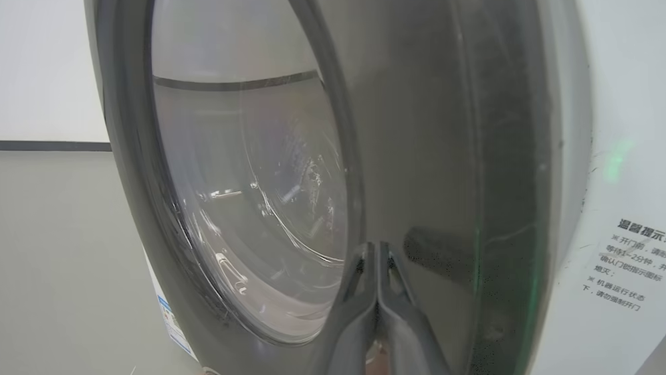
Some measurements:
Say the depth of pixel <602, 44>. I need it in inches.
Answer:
Roughly 6.1 inches from the viewpoint.
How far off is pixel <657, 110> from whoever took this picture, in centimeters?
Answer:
Looks like 14.2 centimeters.
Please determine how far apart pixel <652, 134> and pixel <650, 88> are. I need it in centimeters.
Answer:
It's about 2.2 centimeters.
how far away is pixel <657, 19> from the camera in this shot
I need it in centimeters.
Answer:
13.8 centimeters.
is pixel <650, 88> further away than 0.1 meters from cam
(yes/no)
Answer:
Yes
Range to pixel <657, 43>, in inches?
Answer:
5.5 inches from the camera.
